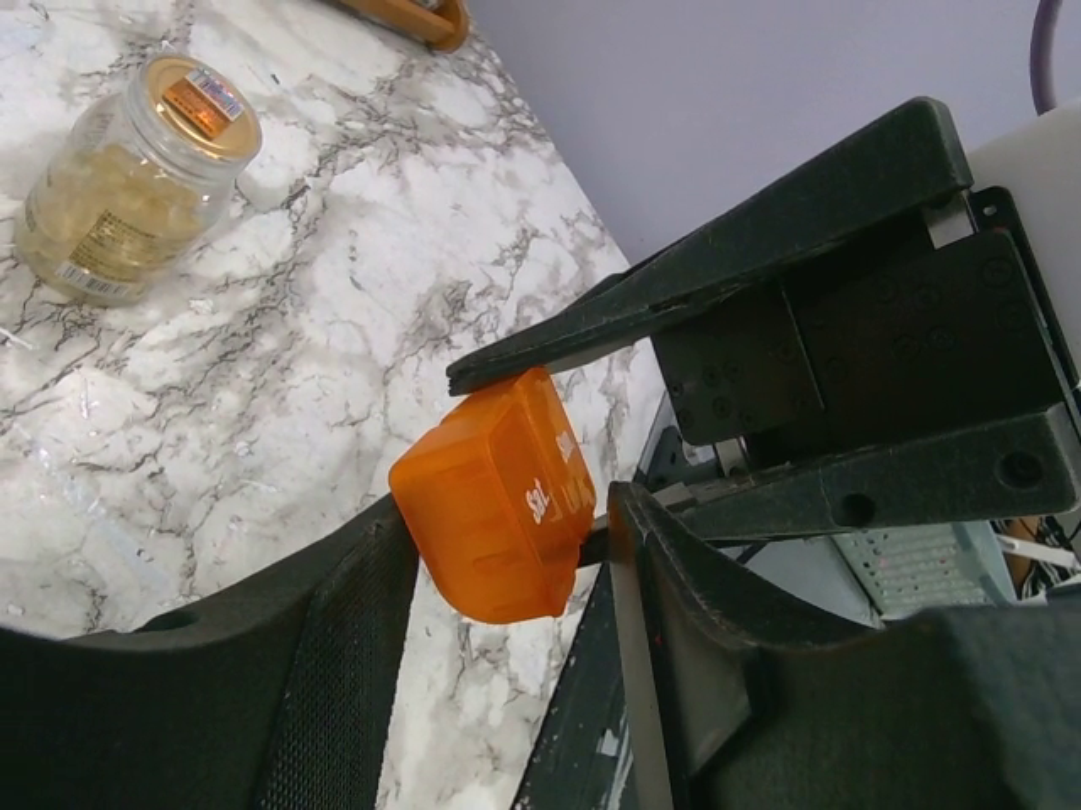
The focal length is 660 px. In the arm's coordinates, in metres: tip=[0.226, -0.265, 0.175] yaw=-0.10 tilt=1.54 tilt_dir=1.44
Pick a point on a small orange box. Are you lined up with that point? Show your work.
Small orange box: pixel (494, 490)
Where the gripper would land, going straight down: (514, 496)
Error right in the picture: about -0.023 m
Error up in the picture: about -0.015 m
Picture right, in the arm's axes = (cos(yaw), sin(yaw)) = (cos(-0.10), sin(-0.10)) = (0.995, -0.100)
Picture up, in the arm's axes = (-sin(yaw), cos(yaw)) = (0.100, 0.995)
Move = error right * picture right + error up * picture up = -0.023 * (0.995, -0.100) + (-0.015) * (0.100, 0.995) = (-0.024, -0.013) m
Target = tip + move = (0.226, -0.265) + (-0.024, -0.013) = (0.202, -0.278) m
Distance to move = sqrt((-0.024)^2 + (-0.013)^2) = 0.027 m
Lined up (within 0.02 m)? 0.027 >= 0.02, so no
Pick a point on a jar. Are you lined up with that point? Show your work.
Jar: pixel (141, 178)
Where the gripper would land, going straight down: (514, 496)
Error right in the picture: about -0.086 m
Error up in the picture: about 0.114 m
Picture right, in the arm's axes = (cos(yaw), sin(yaw)) = (cos(-0.10), sin(-0.10)) = (0.995, -0.100)
Picture up, in the arm's axes = (-sin(yaw), cos(yaw)) = (0.100, 0.995)
Move = error right * picture right + error up * picture up = -0.086 * (0.995, -0.100) + 0.114 * (0.100, 0.995) = (-0.074, 0.122) m
Target = tip + move = (0.226, -0.265) + (-0.074, 0.122) = (0.152, -0.143) m
Distance to move = sqrt((-0.074)^2 + 0.122^2) = 0.143 m
Lined up (within 0.02 m)? 0.143 >= 0.02, so no
